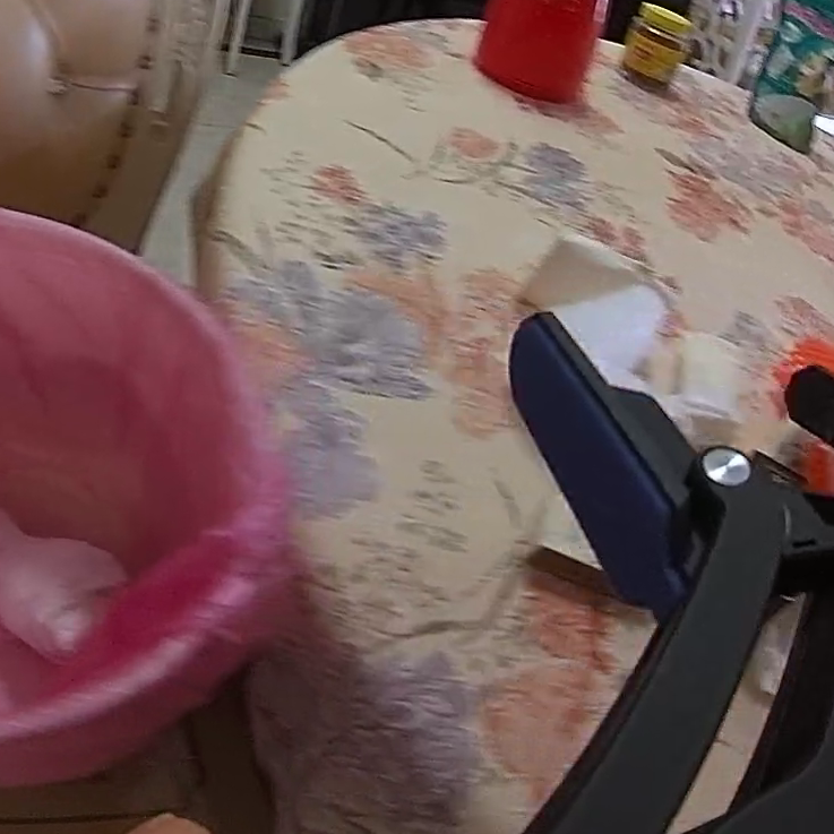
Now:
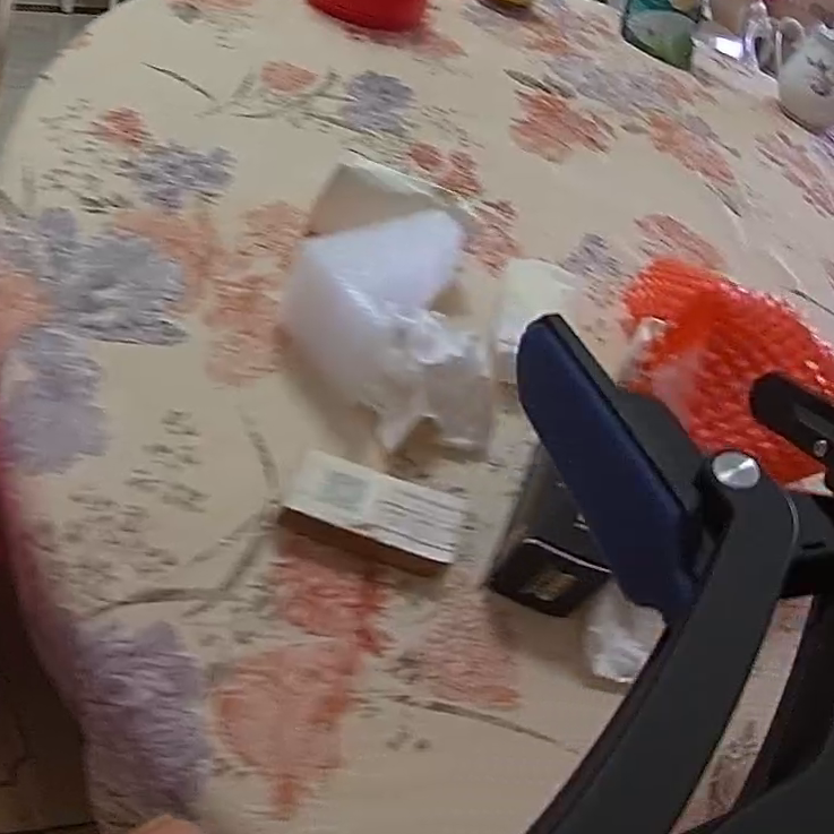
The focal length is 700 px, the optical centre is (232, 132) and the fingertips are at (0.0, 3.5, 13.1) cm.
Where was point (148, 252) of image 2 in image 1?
[387, 310]
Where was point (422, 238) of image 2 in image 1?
[636, 311]
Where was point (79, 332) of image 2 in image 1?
[337, 384]
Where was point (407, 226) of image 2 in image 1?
[623, 301]
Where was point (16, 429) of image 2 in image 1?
[291, 476]
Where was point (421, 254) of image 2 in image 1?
[636, 326]
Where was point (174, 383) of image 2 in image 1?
[428, 434]
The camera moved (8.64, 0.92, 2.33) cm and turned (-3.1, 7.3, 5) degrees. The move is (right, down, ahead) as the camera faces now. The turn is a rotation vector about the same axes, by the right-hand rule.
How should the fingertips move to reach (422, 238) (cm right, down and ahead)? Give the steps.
Same point in image 1: (636, 311)
Lens distortion: too large to triangulate
Depth ≈ 31.9 cm
Right of the camera ≈ 9.0 cm
Down from the camera ≈ 5.0 cm
From the fingertips = (right, down, depth) − fingertips = (9.0, 5.0, 31.9) − (0.0, 3.5, 13.1) = (9.0, 1.5, 18.8) cm
Between the fingers? no
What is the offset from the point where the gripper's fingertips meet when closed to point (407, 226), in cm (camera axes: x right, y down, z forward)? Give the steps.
Same point in image 1: (623, 301)
Lens distortion: too large to triangulate
Depth ≈ 32.2 cm
Right of the camera ≈ 8.3 cm
Down from the camera ≈ 4.5 cm
From the fingertips = (right, down, depth) − fingertips = (8.3, 4.5, 32.2) − (0.0, 3.5, 13.1) = (8.3, 1.0, 19.1) cm
Between the fingers? no
